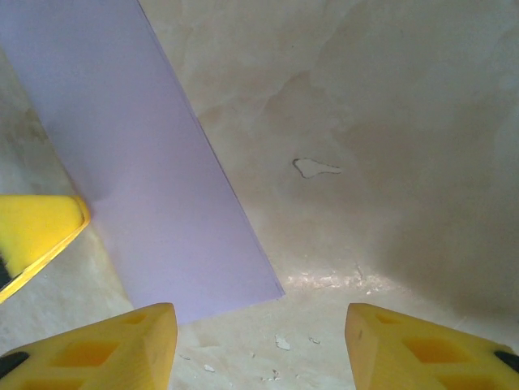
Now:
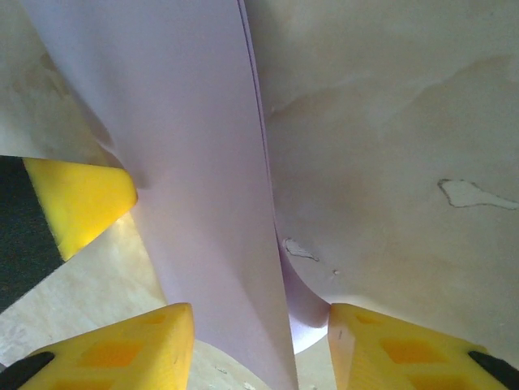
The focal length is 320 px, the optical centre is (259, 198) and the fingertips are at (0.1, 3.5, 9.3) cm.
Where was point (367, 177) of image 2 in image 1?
[250, 166]
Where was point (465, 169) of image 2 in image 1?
[305, 149]
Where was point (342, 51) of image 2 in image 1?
[217, 81]
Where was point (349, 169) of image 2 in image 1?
[238, 163]
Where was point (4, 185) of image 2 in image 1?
out of view
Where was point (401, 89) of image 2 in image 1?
[256, 101]
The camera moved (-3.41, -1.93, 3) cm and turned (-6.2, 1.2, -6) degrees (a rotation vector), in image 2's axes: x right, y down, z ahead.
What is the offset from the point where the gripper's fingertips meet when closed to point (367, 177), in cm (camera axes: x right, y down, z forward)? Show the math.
Same point in image 1: (250, 166)
Lens distortion: small
With the camera's turn undone = (250, 166) rotated by (6.2, -1.2, 6) degrees = (248, 129)
Parallax in x = 248 - 367 = -119 px
Pixels from centre = 248 - 259 = -11 px
Depth = (focal length * move right - pixels from centre * move ahead) / parallax = (320 * (-3.41) - (-11) * 3) / (-119) = (-1091.2 - (-33)) / (-119) = -1058.2 / (-119) = 8.9 cm
Right of the camera = (x - centre x) * depth / focal length = (367 - 259) * 8.9 / 320 = 3.0 cm
Down from the camera = (y - centre y) * depth / focal length = (177 - 198) * 8.9 / 320 = -0.6 cm
From the fingertips = (right, down, depth) - fingertips = (3.0, -0.6, 8.9) - (0.1, 3.5, 9.3) = (2.9, -4.1, -0.4) cm
Between the fingers? no
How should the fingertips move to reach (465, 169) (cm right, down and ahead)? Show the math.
Same point in image 1: (305, 149)
Lens distortion: small
With the camera's turn undone = (305, 149) rotated by (6.2, -1.2, 6) degrees = (306, 118)
Parallax in x = 306 - 465 = -159 px
Pixels from centre = 306 - 259 = 47 px
Depth = (focal length * move right - pixels from centre * move ahead) / parallax = (320 * (-3.41) - 47 * 3) / (-159) = (-1091.2 - 141) / (-159) = -1232.2 / (-159) = 7.7 cm
Right of the camera = (x - centre x) * depth / focal length = (465 - 259) * 7.7 / 320 = 5.0 cm
Down from the camera = (y - centre y) * depth / focal length = (169 - 198) * 7.7 / 320 = -0.7 cm
From the fingertips = (right, down, depth) - fingertips = (5.0, -0.7, 7.7) - (0.1, 3.5, 9.3) = (4.9, -4.2, -1.6) cm
Between the fingers? no
